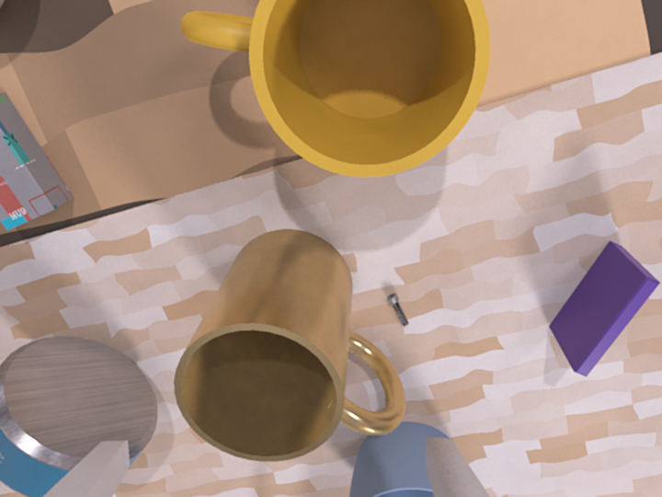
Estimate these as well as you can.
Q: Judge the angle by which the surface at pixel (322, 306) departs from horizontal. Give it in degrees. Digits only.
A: 90
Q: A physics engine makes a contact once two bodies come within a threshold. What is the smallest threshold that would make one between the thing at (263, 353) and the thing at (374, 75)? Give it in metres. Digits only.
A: 0.057
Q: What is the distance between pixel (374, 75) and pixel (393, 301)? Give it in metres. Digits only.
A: 0.116
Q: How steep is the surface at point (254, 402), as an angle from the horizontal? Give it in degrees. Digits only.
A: 90
